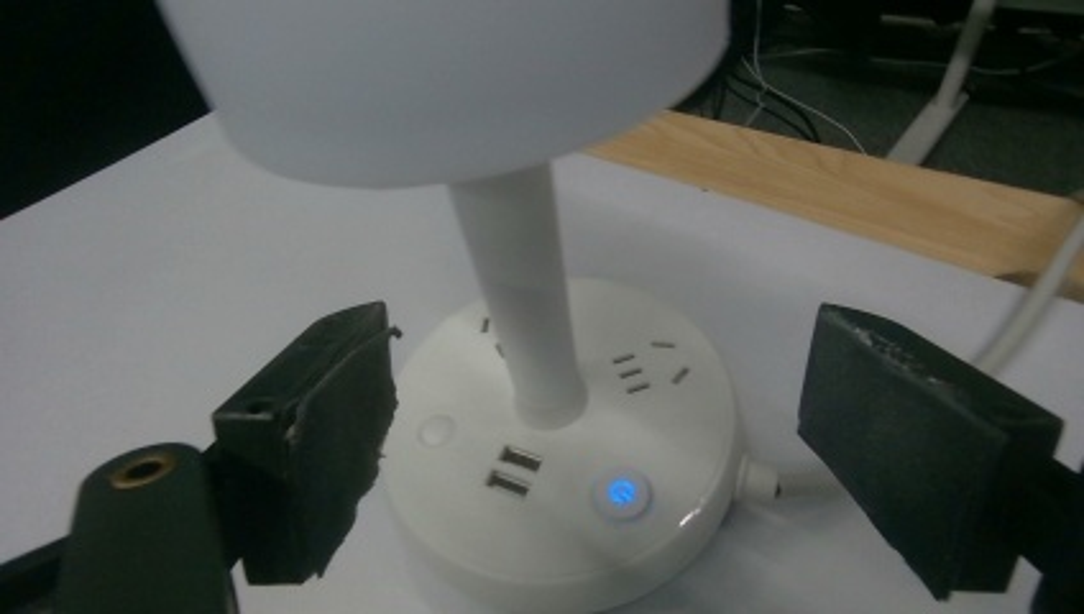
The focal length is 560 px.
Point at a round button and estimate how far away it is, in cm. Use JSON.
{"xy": [622, 487], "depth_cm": 15.7}
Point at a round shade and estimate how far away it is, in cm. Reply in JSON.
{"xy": [371, 93], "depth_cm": 6.8}
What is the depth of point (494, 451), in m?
0.172
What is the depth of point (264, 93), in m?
0.073
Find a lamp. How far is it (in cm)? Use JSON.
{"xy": [563, 448], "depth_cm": 16.8}
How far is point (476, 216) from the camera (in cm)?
12.0
